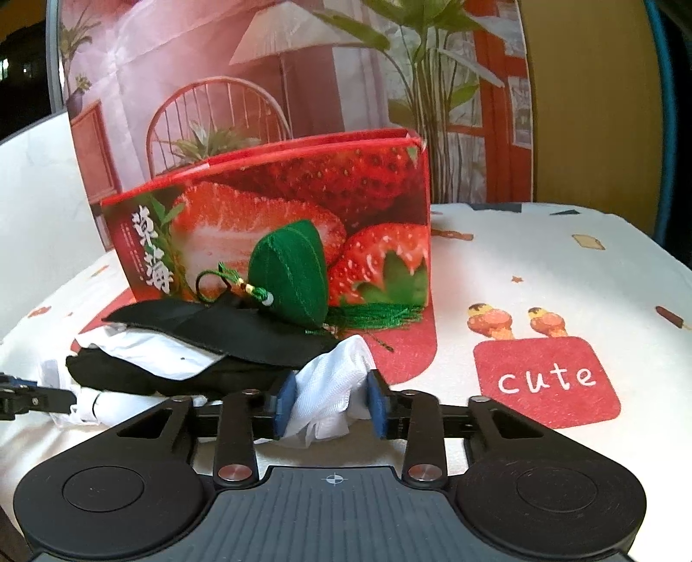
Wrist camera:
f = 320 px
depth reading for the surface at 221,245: 26 cm
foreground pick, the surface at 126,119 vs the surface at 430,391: The surface at 430,391
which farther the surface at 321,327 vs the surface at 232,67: The surface at 232,67
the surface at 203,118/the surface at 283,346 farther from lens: The surface at 203,118
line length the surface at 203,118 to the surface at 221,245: 57 cm
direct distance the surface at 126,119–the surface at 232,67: 35 cm
